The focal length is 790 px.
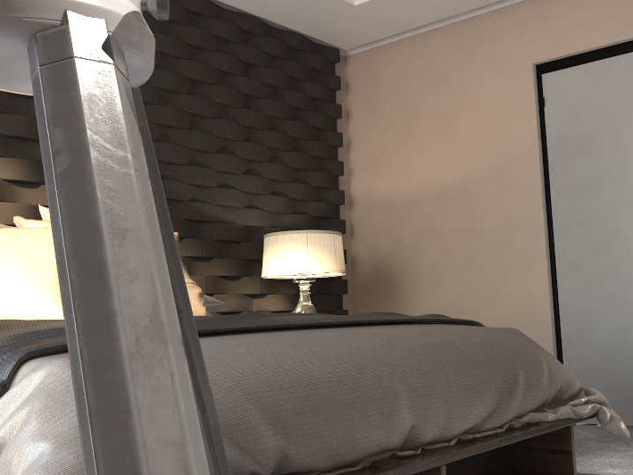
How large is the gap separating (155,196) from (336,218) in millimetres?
4817

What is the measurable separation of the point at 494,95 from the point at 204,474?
4.65 meters

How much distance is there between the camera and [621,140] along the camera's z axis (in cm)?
418

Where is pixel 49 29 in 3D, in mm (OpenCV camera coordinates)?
(-117, -92, 358)

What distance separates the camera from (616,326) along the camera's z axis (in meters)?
4.15

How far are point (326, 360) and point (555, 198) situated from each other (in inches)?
116

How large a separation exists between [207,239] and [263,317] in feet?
6.31

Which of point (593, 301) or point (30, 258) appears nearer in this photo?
point (30, 258)

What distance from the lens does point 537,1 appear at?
4.53 m

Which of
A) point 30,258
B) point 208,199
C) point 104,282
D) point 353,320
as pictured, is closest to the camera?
point 104,282

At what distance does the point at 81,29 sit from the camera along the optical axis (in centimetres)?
36

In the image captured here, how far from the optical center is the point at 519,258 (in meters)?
4.53

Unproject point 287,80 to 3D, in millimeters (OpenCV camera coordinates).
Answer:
(-184, -998, 5007)

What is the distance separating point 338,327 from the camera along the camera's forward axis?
2245 mm

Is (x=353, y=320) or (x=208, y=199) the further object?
(x=208, y=199)

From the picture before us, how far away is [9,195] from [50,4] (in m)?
3.51

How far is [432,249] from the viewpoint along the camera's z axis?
4.96 metres

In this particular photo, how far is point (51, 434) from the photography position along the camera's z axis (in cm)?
139

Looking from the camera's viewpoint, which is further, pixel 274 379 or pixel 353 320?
pixel 353 320

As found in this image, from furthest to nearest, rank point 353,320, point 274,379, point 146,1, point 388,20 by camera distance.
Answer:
point 388,20 → point 353,320 → point 274,379 → point 146,1

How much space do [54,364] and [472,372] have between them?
1187mm

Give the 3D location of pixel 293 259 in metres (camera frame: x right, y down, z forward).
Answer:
(-0.12, 0.11, 4.18)

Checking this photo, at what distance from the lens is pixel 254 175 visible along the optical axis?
476cm
